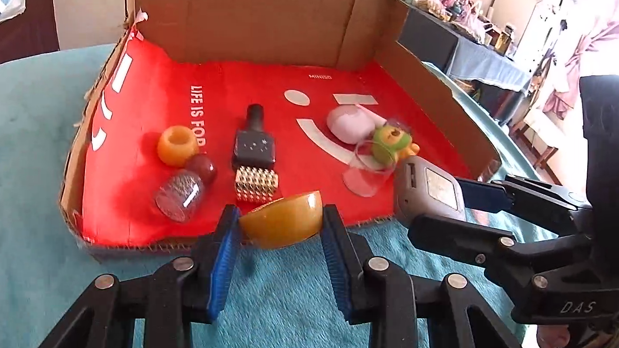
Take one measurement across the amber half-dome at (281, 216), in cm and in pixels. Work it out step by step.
Physical size: about 2.0 cm
Opposite edges: (277, 199), (288, 246)
Size in pixels = sqrt((288 - 277)^2 + (246 - 199)^2) = 48 px
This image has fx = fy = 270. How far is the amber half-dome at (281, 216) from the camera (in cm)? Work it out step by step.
Depth = focal length * physical size / size in pixels = 270 * 2.0 / 48 = 11.2 cm
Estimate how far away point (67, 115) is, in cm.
22.9
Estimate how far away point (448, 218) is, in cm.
10.5
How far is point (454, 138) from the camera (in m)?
0.265
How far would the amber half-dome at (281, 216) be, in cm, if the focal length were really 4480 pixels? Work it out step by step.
Depth = focal length * physical size / size in pixels = 4480 * 2.0 / 48 = 186.7 cm
